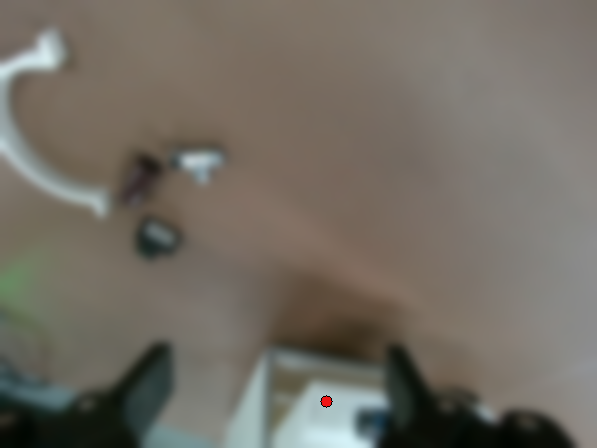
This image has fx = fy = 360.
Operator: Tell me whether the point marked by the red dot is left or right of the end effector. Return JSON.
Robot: {"value": "right"}
